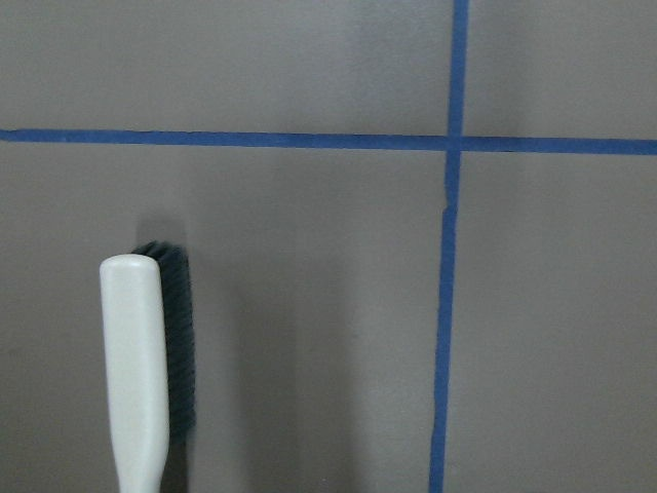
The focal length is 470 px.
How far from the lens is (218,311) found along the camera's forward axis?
0.35m

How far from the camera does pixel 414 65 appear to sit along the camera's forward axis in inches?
12.55

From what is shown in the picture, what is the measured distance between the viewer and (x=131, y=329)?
27.7 cm

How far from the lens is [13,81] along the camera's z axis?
35.6 centimetres

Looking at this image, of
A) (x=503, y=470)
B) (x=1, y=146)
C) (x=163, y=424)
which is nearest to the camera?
(x=163, y=424)

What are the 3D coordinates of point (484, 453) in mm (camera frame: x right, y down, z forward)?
(109, 147, 335)

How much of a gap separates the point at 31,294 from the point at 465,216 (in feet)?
1.10

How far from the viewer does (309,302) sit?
13.44 inches

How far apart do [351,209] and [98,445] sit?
0.892ft

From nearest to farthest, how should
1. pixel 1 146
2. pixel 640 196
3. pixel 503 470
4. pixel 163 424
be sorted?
pixel 163 424 → pixel 640 196 → pixel 503 470 → pixel 1 146

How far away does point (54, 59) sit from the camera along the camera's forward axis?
0.35 m

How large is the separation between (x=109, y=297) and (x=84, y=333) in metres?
0.11

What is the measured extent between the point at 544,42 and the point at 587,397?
23.9 cm

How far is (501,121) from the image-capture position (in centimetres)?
31.5

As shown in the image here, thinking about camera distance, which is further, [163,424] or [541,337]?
[541,337]

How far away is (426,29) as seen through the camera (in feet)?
1.04

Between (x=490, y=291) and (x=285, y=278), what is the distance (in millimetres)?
143

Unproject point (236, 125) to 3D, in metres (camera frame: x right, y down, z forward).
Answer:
(-0.066, -0.085, 0.337)

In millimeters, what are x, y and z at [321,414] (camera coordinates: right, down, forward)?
(-6, 124, 347)

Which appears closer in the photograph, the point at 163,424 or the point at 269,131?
the point at 163,424

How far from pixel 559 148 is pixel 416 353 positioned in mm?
168

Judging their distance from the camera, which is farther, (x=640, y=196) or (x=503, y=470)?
(x=503, y=470)

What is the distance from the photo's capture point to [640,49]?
301 mm
